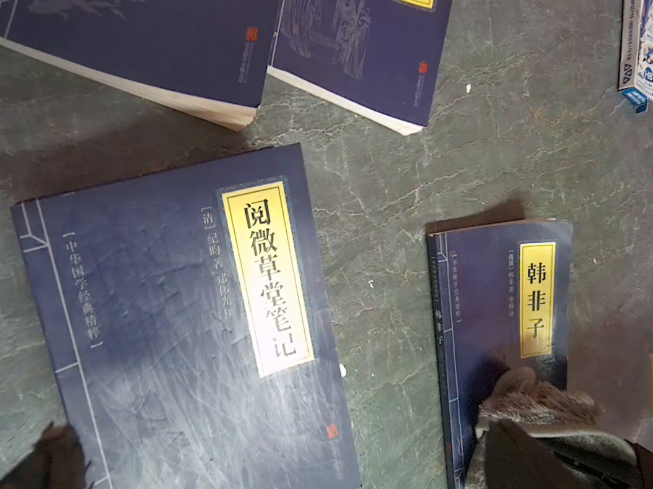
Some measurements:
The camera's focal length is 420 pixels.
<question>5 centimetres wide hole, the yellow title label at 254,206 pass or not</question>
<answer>Yes</answer>
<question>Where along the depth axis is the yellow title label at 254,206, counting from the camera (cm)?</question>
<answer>20.1</answer>
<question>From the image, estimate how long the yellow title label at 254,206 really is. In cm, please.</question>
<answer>8.8</answer>
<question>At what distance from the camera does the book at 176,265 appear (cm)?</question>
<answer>19.3</answer>
